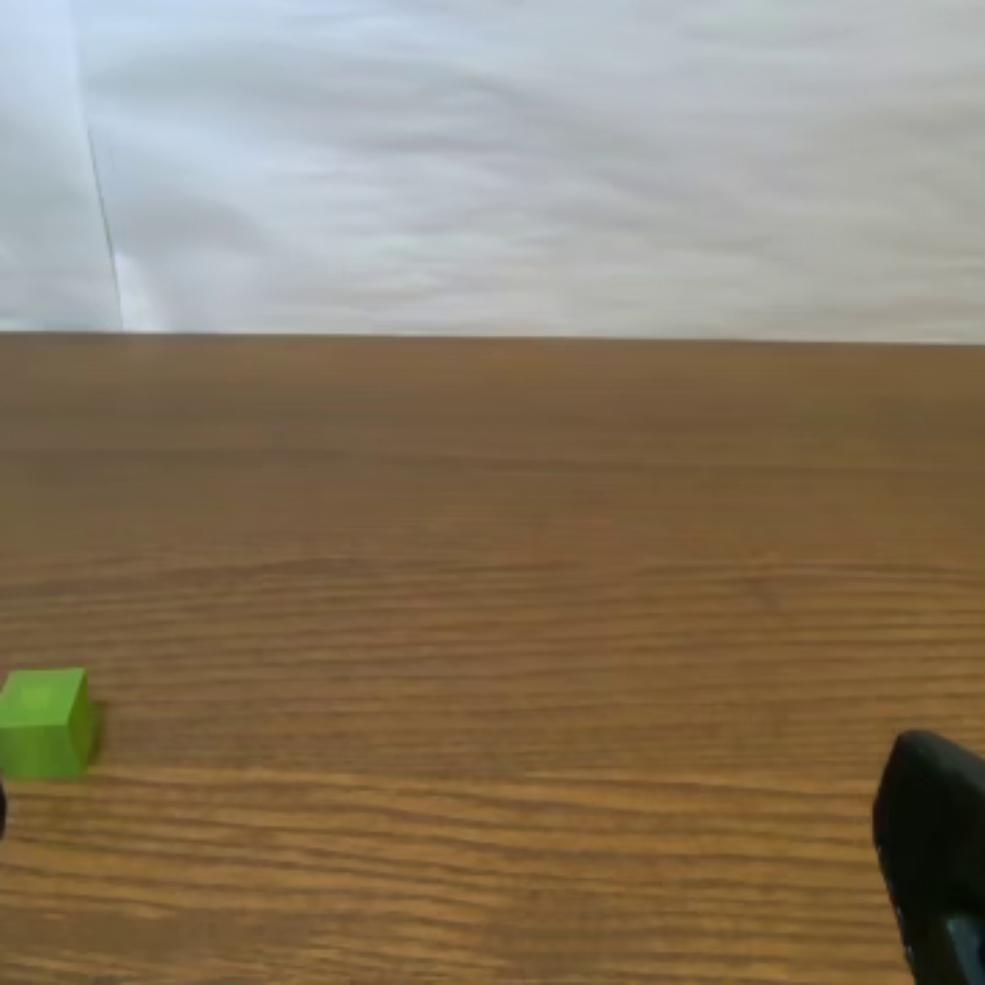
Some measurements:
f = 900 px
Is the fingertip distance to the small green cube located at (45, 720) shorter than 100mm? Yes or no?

No

